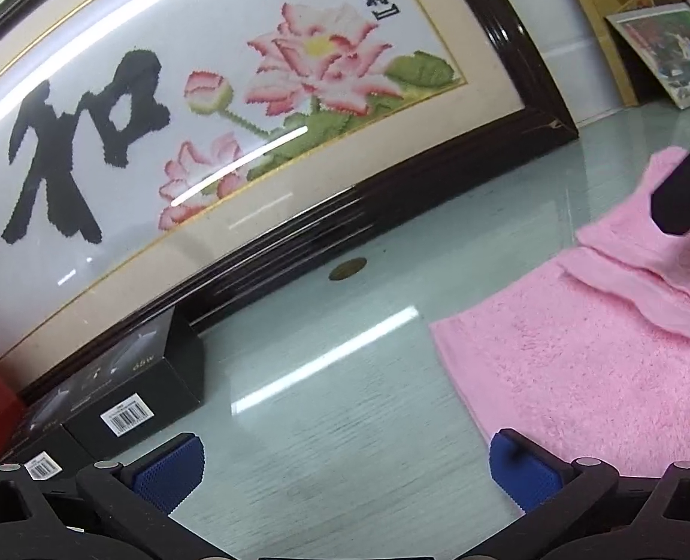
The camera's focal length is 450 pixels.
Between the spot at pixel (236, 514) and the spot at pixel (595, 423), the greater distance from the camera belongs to the spot at pixel (236, 514).
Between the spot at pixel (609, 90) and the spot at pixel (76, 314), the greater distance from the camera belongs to the spot at pixel (609, 90).
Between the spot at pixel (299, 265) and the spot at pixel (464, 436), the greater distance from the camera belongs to the spot at pixel (299, 265).
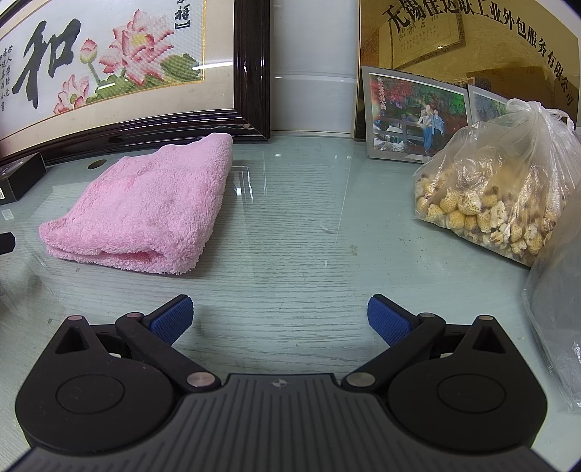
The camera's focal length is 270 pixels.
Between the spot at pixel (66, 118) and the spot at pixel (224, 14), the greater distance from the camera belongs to the spot at pixel (66, 118).
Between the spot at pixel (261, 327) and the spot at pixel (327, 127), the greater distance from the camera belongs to the spot at pixel (327, 127).
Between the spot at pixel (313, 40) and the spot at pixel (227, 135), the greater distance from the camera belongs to the spot at pixel (313, 40).
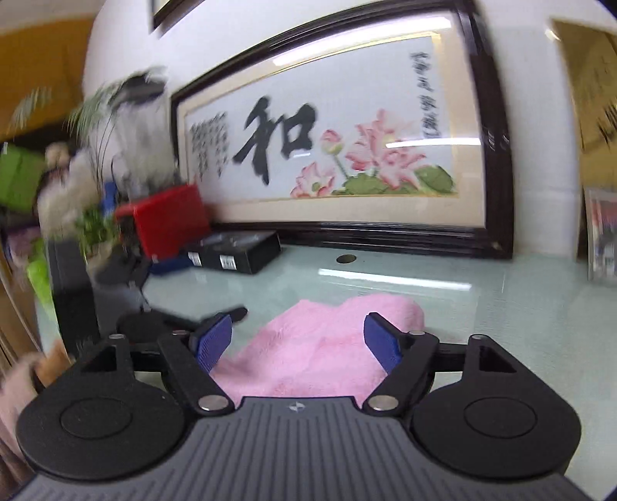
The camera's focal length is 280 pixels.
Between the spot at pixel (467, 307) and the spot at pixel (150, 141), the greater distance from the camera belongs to the spot at pixel (150, 141).
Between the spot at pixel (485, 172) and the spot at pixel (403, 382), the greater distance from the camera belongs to the spot at pixel (485, 172).
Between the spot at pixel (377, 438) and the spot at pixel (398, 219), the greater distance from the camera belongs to the spot at pixel (398, 219).
